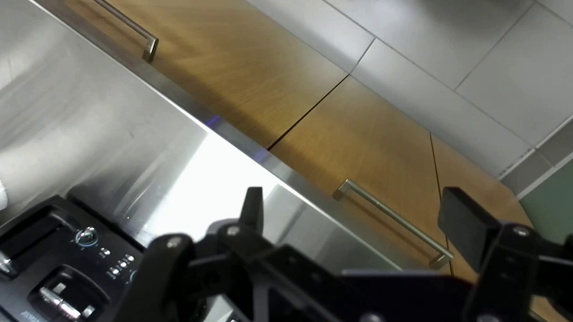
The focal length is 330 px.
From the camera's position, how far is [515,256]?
9.5 centimetres

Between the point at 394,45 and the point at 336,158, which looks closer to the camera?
the point at 336,158

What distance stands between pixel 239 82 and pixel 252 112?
3.65 inches

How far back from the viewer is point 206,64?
0.549m

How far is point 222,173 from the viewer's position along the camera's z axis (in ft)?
1.305

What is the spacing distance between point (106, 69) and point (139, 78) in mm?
47

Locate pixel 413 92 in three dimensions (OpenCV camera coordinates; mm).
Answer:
(426, -242, 1135)

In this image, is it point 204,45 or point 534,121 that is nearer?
point 204,45

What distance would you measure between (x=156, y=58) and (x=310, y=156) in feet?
0.876

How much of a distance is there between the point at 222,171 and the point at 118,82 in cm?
16.4

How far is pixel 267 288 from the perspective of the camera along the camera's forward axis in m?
0.094

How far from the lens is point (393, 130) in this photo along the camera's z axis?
0.879m

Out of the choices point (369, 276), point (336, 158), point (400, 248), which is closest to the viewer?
point (369, 276)

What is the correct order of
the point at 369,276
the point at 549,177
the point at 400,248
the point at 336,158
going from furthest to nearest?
the point at 549,177
the point at 336,158
the point at 400,248
the point at 369,276

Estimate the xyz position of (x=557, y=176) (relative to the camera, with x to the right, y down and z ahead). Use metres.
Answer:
(0.808, 0.043, 0.993)

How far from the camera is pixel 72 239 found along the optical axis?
428 millimetres

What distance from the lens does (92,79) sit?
0.406 m

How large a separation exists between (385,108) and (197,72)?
0.700 metres

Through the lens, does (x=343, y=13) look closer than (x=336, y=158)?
No

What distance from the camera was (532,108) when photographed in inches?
41.50

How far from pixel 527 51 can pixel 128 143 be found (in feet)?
3.696

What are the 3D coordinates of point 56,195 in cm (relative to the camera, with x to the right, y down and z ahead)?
(-34.6, 5.0, 48.8)

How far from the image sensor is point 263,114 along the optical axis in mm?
520
